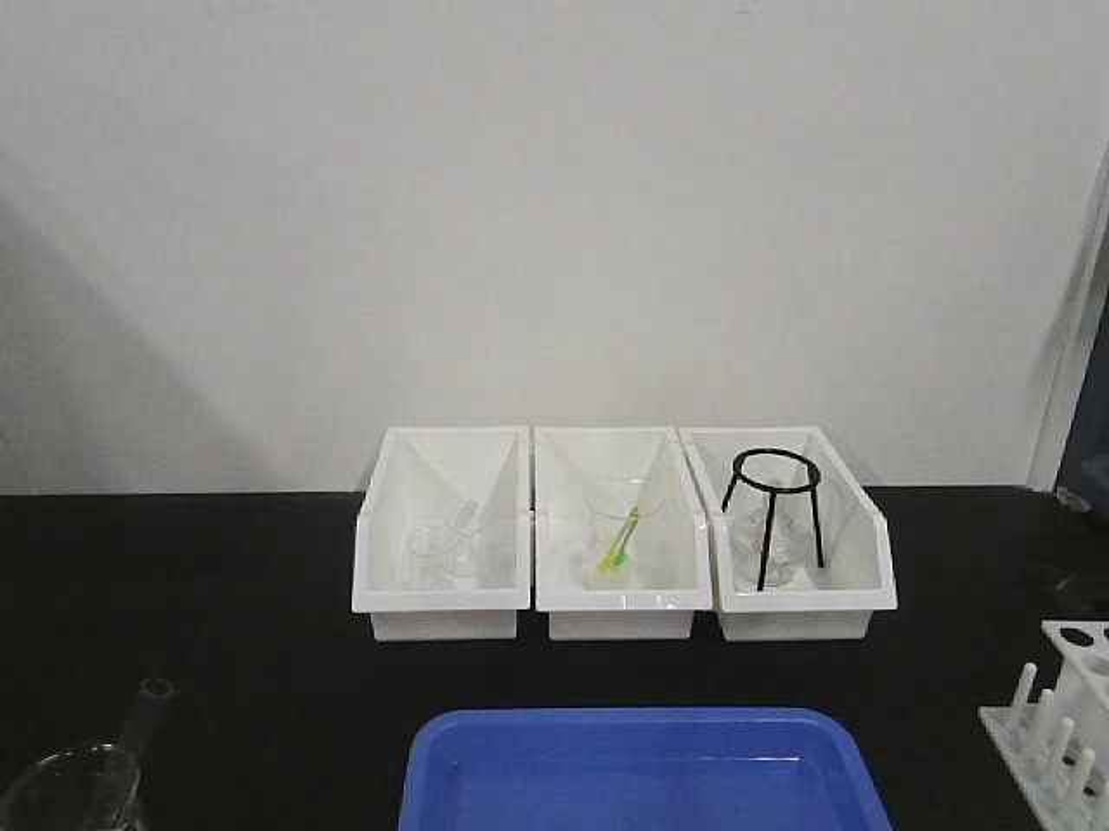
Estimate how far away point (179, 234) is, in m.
0.897
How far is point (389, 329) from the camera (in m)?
0.937
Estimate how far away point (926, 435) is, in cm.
101.6
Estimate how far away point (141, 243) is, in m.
0.899
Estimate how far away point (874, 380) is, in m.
0.983
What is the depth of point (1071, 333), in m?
0.944
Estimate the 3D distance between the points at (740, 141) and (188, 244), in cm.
58.7
